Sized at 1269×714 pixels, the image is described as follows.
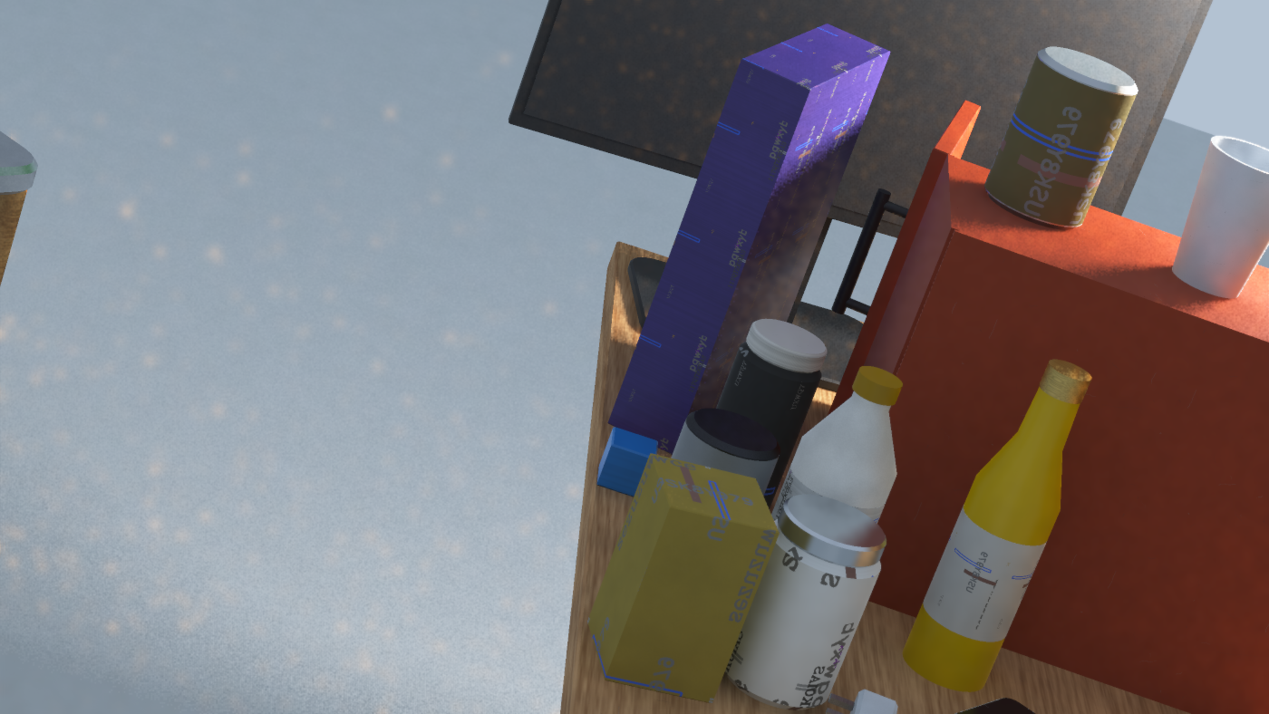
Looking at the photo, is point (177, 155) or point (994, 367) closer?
point (994, 367)

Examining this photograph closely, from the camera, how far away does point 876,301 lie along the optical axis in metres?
2.23

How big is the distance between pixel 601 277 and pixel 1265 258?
1.88 m

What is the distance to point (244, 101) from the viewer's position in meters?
4.73

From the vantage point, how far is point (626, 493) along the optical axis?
84.33 inches

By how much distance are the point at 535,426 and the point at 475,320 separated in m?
0.32

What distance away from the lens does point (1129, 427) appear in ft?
6.75

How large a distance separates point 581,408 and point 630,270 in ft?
4.95

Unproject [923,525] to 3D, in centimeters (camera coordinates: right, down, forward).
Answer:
(20.0, 11.7, 209.4)

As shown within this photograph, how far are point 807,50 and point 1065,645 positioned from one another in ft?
1.56

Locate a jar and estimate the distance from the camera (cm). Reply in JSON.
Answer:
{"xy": [807, 603], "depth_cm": 188.6}

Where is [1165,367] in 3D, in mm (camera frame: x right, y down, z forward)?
(358, 7, 2039)

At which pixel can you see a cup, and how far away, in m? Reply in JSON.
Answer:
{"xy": [1226, 219], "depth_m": 2.061}

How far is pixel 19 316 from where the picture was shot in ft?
12.21

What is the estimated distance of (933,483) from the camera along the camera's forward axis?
2.08 meters

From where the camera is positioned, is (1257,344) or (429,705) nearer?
(1257,344)

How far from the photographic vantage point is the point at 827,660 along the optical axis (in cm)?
190.8

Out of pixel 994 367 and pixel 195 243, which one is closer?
pixel 994 367

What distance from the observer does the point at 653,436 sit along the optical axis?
224.0 cm
